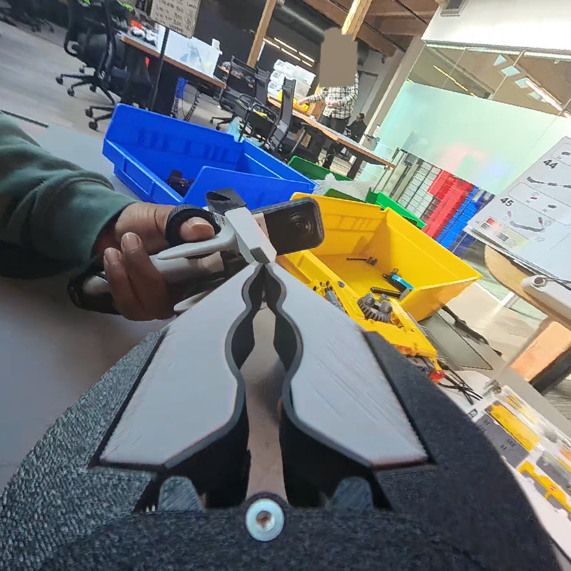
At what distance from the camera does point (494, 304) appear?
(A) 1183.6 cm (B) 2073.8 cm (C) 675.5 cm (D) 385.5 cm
(D)

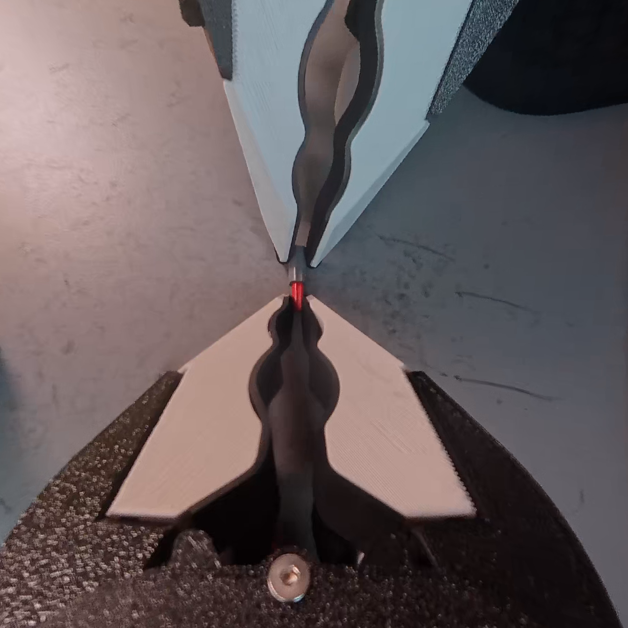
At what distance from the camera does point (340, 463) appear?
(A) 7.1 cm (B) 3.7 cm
(A)

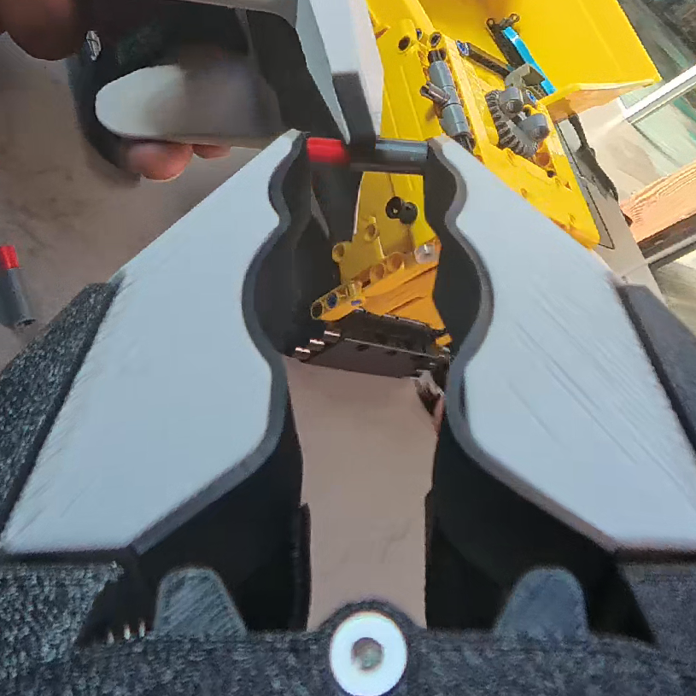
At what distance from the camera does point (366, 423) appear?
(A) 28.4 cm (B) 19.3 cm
(A)

